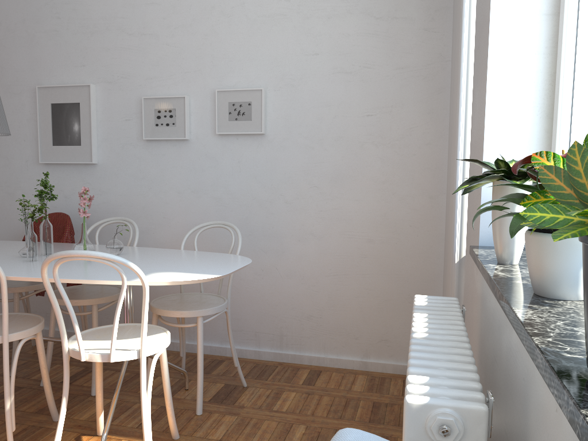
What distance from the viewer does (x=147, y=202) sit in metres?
3.41

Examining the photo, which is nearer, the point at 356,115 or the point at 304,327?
the point at 356,115

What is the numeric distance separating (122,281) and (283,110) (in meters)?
1.69

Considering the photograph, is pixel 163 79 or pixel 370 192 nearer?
pixel 370 192

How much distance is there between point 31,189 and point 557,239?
3781 mm

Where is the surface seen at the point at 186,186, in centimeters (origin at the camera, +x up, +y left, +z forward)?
(28, 70, 332)

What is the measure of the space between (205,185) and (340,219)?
90 cm

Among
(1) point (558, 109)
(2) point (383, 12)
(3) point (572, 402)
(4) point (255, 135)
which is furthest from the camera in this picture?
(4) point (255, 135)

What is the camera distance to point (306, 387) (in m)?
2.86

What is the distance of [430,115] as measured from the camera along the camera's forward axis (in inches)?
114

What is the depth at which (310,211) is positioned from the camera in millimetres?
3133

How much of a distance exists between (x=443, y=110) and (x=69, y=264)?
212 cm

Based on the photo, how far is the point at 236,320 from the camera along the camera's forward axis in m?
3.33

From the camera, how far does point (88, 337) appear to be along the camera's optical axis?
82.2 inches

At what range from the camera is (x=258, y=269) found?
3253 mm

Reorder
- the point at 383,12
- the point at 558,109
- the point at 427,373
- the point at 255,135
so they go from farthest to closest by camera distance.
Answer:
the point at 255,135 → the point at 383,12 → the point at 558,109 → the point at 427,373

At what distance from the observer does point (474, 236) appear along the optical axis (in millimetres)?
2053

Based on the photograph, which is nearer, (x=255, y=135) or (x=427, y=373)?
(x=427, y=373)

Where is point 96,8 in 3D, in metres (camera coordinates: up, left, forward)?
(1.46, 1.30, 3.36)

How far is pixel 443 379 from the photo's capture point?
1013 millimetres

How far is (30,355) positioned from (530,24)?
3.36m

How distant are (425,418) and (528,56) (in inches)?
54.6

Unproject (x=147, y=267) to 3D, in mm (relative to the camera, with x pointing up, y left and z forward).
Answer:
(-168, 650, 2256)
